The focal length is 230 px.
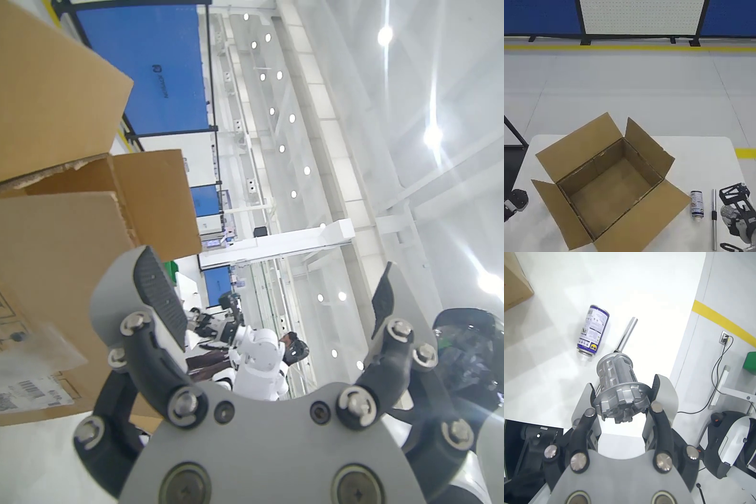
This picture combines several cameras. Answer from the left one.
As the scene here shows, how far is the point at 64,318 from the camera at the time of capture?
0.609 feet

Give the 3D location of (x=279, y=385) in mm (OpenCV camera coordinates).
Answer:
(80, 391, 656)

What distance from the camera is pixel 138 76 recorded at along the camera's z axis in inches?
87.69

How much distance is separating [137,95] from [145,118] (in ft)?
1.054

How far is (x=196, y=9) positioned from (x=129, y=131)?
1.620m

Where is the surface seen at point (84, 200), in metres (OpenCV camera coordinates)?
(-0.096, -0.030, 0.136)

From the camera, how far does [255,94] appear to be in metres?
7.248

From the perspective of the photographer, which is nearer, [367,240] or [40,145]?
[40,145]

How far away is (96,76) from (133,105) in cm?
291.8

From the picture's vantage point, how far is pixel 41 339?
19.6cm

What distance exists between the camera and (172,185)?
48.9 centimetres

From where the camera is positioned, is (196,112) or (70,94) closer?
(70,94)

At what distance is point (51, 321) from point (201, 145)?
11.445 feet

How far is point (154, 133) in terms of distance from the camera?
9.691 ft

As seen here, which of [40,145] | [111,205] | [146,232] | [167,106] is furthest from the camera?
[167,106]

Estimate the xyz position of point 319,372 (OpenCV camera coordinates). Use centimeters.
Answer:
(196.8, 354.0, 645.7)

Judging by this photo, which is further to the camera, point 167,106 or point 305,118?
point 305,118

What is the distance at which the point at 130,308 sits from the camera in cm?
8.6

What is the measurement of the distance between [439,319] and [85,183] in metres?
0.813

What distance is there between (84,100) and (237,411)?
340 millimetres

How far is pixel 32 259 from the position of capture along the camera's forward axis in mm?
156

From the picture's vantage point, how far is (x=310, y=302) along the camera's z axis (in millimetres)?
6894

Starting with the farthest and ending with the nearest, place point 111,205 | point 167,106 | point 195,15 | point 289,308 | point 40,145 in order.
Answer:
point 289,308 → point 167,106 → point 195,15 → point 40,145 → point 111,205
